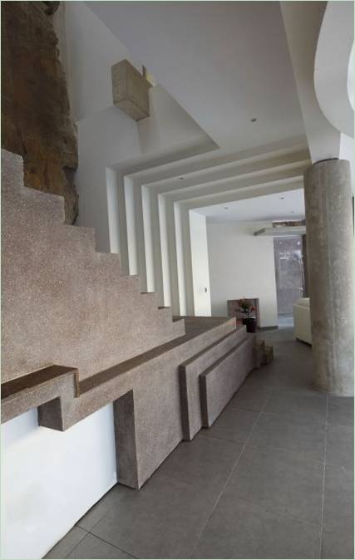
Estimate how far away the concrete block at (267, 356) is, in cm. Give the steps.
Edge pixels: (267, 345), (267, 365)
True span ≈ 34.2 cm
Apparent span = 365 − 345 = 20 px
Focal length ≈ 270 px
Distance from the camera = focal length × true span / apparent span = 270 × 34.2 / 20 = 461.7 cm
